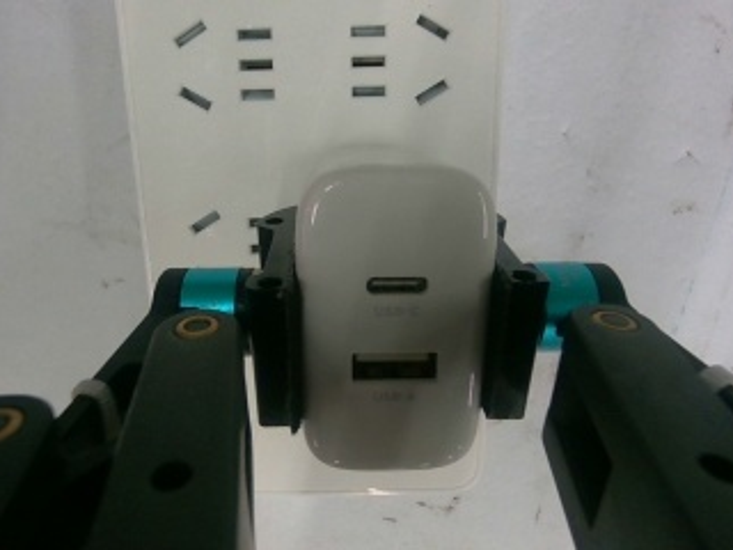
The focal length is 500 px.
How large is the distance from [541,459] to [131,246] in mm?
150

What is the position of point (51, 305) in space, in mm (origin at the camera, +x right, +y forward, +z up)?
(-99, 150, -10)

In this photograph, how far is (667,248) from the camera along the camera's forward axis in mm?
155

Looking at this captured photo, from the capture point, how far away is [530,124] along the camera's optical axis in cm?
14.5

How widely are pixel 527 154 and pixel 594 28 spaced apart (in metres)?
0.037

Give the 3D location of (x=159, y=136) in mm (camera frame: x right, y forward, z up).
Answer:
(-48, 113, 32)

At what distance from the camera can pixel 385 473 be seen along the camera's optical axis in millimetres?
123

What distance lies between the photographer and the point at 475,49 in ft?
0.366

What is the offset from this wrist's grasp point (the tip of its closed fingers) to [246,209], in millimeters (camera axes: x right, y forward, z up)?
(-31, 5, 22)

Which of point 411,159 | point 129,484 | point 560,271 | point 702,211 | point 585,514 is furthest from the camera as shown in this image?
point 702,211

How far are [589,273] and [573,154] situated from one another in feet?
0.212

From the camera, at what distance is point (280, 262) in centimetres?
9.1

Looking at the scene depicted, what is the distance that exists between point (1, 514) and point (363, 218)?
0.207ft

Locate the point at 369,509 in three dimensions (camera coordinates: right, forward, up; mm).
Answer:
(1, 172, -81)

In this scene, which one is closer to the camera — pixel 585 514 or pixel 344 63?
pixel 585 514

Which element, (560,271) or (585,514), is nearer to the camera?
(585,514)

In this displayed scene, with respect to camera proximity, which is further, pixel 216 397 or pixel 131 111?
pixel 131 111

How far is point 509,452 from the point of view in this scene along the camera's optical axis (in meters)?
0.169

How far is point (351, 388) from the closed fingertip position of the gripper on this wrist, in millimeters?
24

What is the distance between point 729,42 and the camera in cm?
14.2

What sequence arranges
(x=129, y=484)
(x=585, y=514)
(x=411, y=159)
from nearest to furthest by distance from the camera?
(x=129, y=484) → (x=585, y=514) → (x=411, y=159)

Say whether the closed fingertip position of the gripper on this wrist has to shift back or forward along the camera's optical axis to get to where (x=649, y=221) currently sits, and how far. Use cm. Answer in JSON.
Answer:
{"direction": "forward", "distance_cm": 4.0}

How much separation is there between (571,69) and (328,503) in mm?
156

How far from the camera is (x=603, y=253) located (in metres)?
0.155

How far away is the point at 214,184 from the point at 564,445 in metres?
0.090

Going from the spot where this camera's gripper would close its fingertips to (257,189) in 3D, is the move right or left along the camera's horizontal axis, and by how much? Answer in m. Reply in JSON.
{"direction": "left", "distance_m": 0.028}

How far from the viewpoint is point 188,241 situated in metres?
0.119
